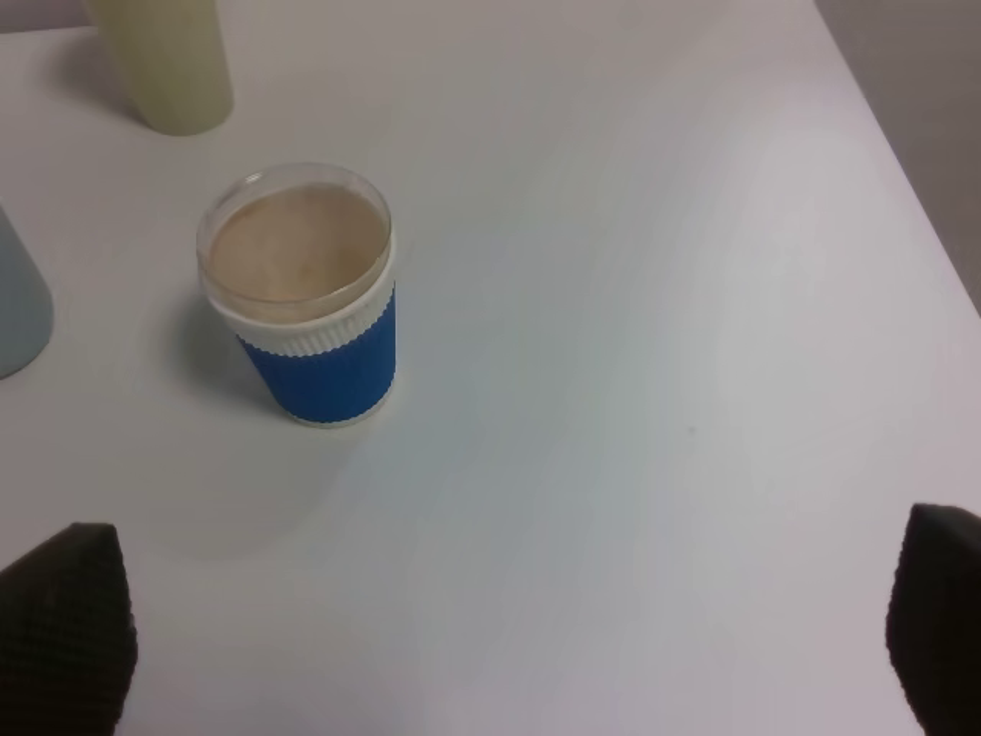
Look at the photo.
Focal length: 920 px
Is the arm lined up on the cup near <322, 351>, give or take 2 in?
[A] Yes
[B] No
[B] No
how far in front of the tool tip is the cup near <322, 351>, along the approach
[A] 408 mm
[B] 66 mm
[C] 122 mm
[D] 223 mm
[D] 223 mm
